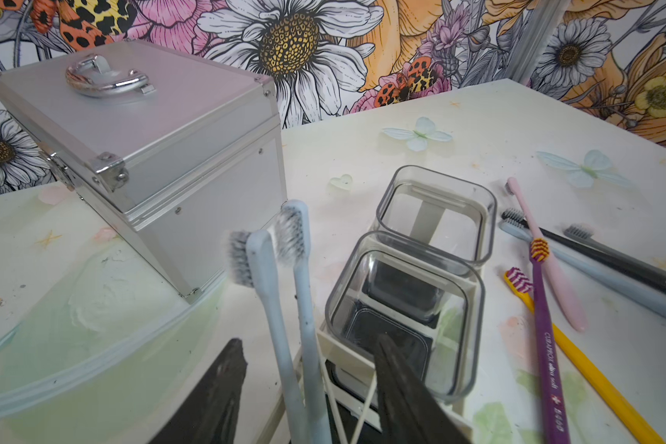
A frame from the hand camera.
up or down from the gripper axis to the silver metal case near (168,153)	Up.
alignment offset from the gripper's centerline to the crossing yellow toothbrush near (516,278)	Right 20.4 centimetres; down 8.9 centimetres.
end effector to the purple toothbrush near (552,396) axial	5.3 centimetres.
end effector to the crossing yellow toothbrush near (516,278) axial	13.8 centimetres.
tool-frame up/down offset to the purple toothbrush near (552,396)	Down 12.1 centimetres.
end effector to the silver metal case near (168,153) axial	11.6 centimetres.
